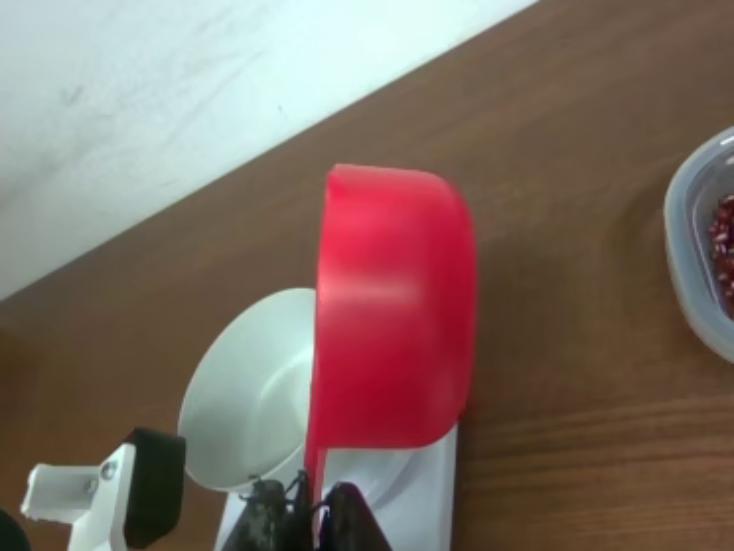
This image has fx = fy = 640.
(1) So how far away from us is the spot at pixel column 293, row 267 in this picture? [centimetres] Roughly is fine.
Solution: about 55 centimetres
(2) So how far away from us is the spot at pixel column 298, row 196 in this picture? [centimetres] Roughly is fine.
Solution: about 61 centimetres
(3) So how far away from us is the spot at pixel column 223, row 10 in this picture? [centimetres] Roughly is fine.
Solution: about 59 centimetres
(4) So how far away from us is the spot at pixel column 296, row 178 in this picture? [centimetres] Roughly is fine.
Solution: about 63 centimetres
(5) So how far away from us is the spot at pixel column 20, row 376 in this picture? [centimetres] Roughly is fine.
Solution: about 77 centimetres
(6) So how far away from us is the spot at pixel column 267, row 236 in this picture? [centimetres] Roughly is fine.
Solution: about 60 centimetres
